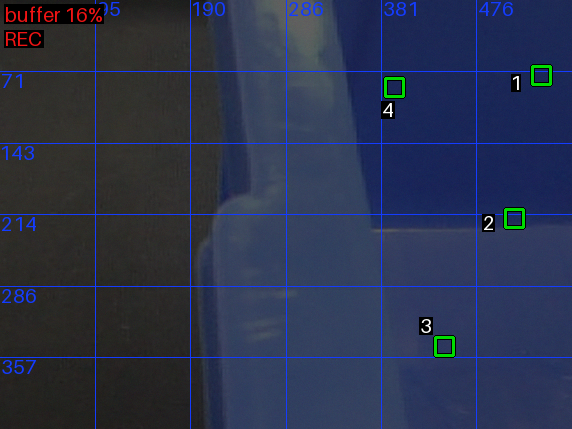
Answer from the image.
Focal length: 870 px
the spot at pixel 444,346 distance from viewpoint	30.8 centimeters.
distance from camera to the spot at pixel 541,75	28.0 centimeters.
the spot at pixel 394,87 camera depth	27.8 centimeters.
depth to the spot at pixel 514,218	33.9 centimeters.
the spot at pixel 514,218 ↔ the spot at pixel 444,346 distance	6.5 centimeters.
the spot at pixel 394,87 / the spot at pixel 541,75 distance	4.7 centimeters.
